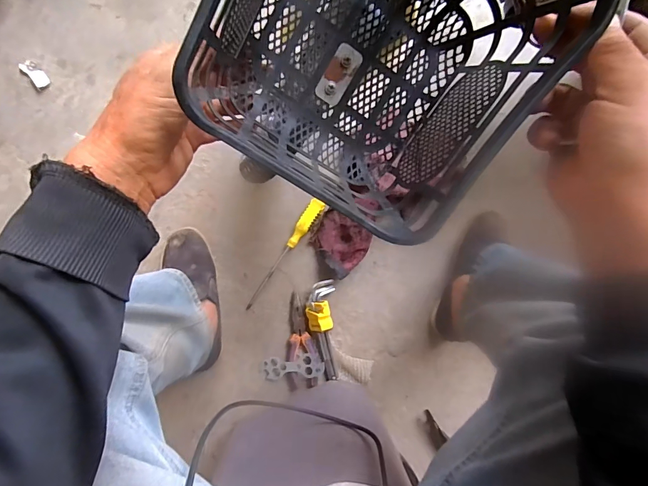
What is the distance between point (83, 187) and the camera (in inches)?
8.41

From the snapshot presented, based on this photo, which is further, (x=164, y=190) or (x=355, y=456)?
(x=355, y=456)

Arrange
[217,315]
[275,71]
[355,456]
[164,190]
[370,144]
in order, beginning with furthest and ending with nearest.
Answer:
[217,315] → [355,456] → [370,144] → [275,71] → [164,190]

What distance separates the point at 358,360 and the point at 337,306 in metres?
0.111

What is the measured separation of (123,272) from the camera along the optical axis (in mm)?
241

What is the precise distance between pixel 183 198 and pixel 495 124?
23.61 inches

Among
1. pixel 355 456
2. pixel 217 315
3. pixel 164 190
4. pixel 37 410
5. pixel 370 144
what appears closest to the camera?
pixel 37 410

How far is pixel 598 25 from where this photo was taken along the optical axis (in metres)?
0.210

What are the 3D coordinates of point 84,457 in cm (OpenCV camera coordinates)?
(-14.3, 12.8, 22.2)

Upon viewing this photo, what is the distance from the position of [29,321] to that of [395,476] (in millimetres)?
454

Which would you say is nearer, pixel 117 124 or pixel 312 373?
pixel 117 124

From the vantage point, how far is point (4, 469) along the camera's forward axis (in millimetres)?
180

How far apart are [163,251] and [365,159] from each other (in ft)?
1.617

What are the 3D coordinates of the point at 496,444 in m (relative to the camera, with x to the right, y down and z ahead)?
(0.146, 0.171, 0.316)

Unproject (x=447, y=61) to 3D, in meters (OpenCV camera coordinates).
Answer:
(0.106, -0.156, 0.319)

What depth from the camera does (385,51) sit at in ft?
1.036

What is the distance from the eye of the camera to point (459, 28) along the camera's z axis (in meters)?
0.307

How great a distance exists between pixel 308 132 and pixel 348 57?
7.0 cm

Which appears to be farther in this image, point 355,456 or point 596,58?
point 355,456

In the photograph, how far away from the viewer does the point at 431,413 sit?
0.755 meters

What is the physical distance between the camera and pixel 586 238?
0.217 meters

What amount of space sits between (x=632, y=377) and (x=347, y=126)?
265 mm

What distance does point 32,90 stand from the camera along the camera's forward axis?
676 mm
